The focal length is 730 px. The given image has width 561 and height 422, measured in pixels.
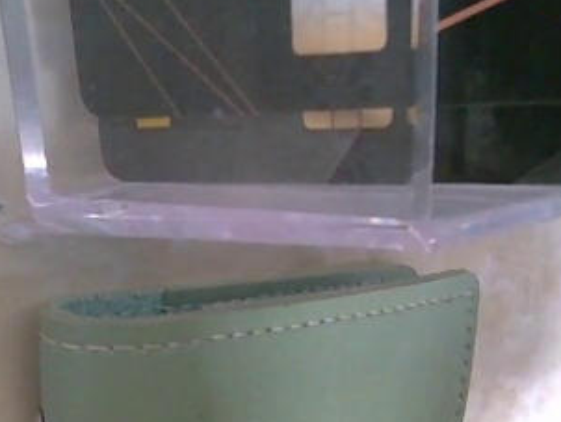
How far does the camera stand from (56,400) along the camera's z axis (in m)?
0.080

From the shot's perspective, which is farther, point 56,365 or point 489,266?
point 489,266

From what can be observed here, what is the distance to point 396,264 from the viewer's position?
0.133 m

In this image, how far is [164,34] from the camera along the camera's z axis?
74 millimetres

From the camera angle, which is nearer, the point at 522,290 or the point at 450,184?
the point at 450,184

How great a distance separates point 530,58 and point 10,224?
5.6 cm

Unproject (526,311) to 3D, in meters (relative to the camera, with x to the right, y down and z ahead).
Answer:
(0.059, 0.024, 0.180)

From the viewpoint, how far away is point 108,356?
80 millimetres

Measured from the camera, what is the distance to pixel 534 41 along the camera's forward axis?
0.212 ft

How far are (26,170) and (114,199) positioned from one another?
0.035 feet

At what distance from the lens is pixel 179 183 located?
8.0 cm

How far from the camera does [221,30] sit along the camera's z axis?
72mm

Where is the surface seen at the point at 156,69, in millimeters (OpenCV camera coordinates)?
(-13, -14, 75)

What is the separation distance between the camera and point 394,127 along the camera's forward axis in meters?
0.068

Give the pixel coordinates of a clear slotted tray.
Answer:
(179, 203)

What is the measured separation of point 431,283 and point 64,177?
5.8 cm

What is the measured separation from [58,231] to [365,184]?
0.126ft

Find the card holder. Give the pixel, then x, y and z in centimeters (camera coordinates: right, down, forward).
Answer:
(255, 409), at (-0.3, 2.5, 9.1)
